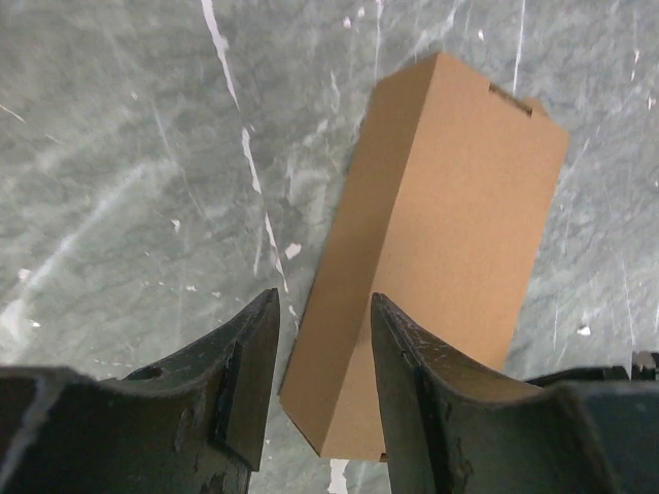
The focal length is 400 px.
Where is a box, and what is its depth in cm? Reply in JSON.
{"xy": [438, 226], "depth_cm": 18.0}
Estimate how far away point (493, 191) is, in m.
0.19
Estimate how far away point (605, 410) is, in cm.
3.2
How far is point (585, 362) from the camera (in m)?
0.32
